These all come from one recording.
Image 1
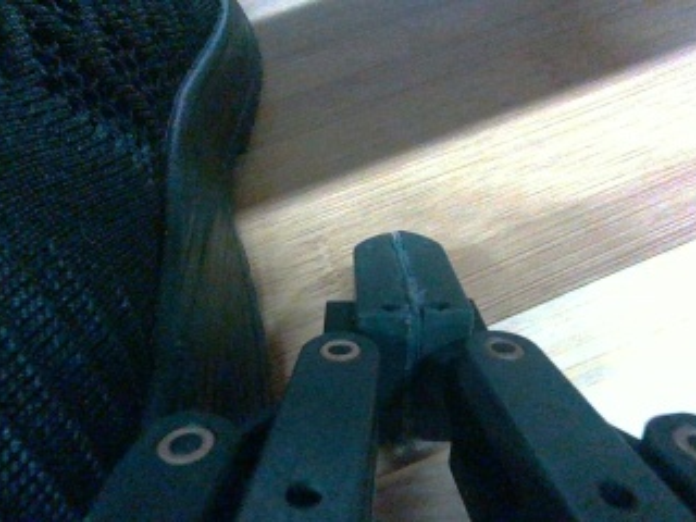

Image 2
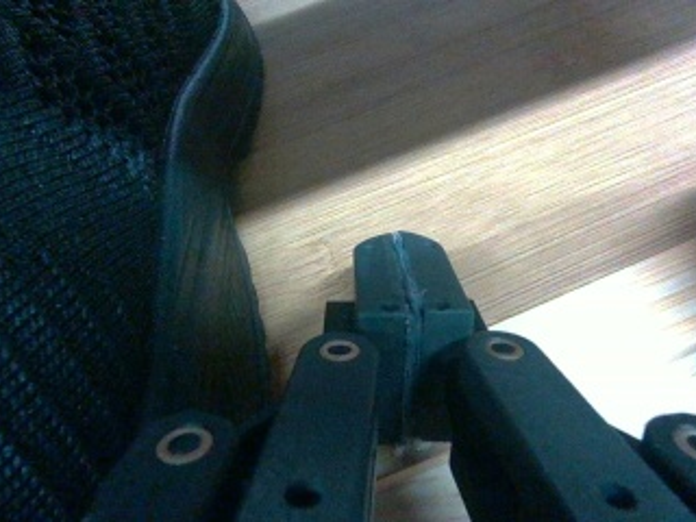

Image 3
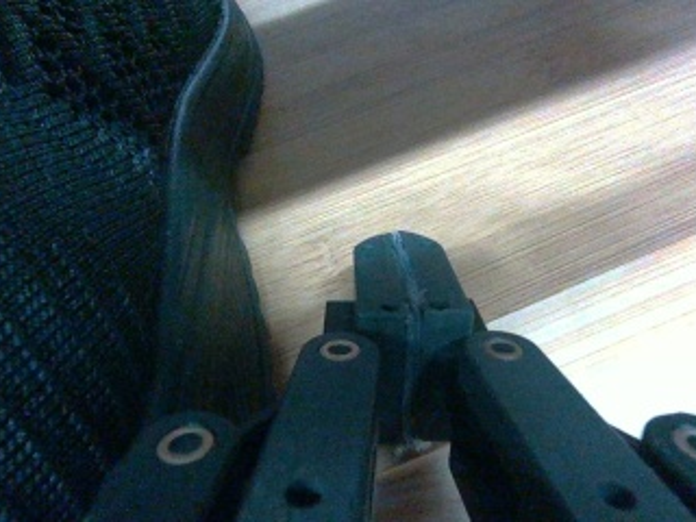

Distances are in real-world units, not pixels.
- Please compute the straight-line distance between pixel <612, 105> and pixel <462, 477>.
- 122mm
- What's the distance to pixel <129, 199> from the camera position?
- 75mm
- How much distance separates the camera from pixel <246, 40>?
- 170mm
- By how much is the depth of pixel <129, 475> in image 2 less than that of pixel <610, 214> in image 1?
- 70mm
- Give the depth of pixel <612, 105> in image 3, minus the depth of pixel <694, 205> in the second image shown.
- 24mm
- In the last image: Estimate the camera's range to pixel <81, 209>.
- 65mm
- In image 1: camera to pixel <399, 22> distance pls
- 177mm
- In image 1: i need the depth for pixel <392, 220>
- 129mm
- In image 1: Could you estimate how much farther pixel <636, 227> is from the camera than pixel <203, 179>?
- 20mm
